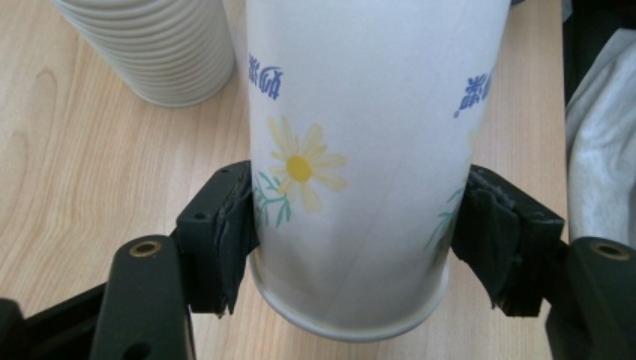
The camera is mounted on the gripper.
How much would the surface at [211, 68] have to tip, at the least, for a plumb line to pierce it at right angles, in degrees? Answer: 88 degrees.
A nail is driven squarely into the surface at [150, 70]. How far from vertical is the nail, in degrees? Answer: 89 degrees.
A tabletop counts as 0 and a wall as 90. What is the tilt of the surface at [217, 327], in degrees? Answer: 0 degrees.
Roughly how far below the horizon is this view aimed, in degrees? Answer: 76 degrees.
